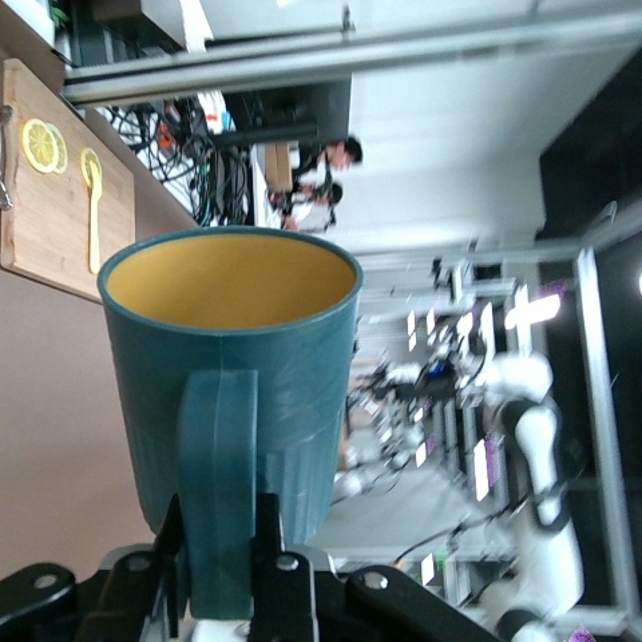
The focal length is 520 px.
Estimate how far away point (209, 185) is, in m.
1.387
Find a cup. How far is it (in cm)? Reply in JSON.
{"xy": [197, 400], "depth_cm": 11.8}
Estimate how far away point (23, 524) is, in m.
0.552
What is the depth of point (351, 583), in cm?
10.9
